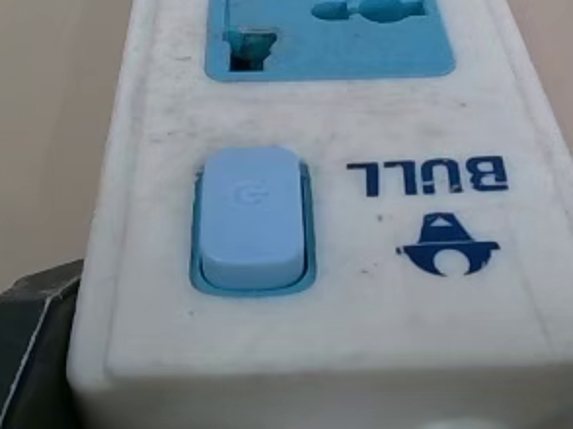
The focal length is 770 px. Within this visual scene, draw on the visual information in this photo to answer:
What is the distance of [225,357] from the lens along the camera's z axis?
70mm

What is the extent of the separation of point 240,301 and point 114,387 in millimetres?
14

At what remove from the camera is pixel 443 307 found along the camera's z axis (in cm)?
7.4

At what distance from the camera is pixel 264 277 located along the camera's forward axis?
74 mm

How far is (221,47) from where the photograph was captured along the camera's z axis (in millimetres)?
101

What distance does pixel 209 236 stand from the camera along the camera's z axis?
0.075 meters

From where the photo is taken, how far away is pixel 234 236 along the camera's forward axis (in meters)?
0.076

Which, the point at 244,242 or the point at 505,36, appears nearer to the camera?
the point at 244,242

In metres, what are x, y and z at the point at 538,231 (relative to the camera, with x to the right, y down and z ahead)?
(0.026, 0.002, 0.080)

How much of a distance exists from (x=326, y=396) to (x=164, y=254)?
2.1 centimetres

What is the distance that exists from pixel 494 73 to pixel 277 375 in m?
0.050

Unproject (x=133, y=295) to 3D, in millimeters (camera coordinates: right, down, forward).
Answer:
(-15, 8, 74)

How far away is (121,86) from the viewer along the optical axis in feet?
0.319

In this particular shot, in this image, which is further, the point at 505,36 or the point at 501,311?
the point at 505,36

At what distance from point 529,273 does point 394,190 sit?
1.7 cm

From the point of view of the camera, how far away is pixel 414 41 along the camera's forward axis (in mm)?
101

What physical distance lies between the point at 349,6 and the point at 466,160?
0.034m

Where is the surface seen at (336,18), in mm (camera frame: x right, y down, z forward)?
(7, -28, 112)

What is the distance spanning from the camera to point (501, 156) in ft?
0.283
